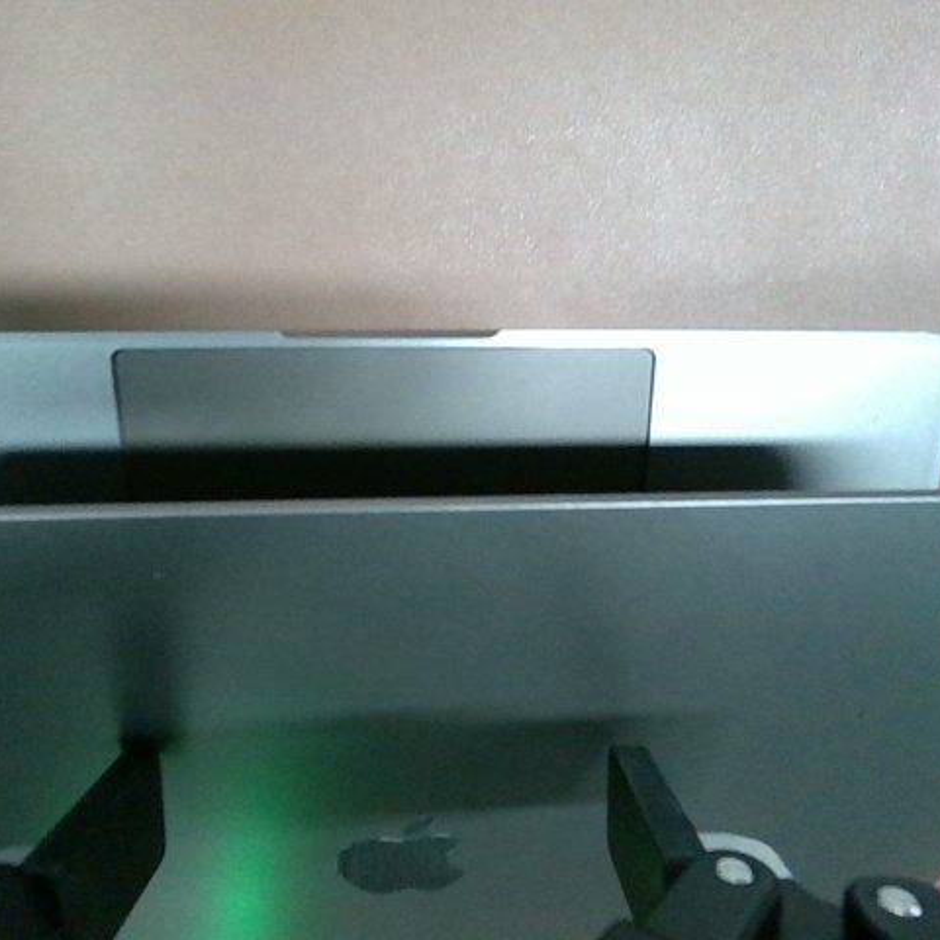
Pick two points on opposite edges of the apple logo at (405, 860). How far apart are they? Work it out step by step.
Real size ≈ 2.5 cm
Endpoints: (340, 873), (450, 852)
Apparent size = sqrt((450 - 340)^2 + (873 - 852)^2) = 112 px
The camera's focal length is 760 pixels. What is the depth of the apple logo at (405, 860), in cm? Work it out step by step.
Depth = focal length * real size / apparent size = 760 * 2.5 / 112 = 17.0 cm
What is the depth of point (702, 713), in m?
0.151
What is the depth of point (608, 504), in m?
0.122
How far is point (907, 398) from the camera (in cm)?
20.6
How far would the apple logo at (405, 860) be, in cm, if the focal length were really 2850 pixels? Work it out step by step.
Depth = focal length * real size / apparent size = 2850 * 2.5 / 112 = 63.6 cm
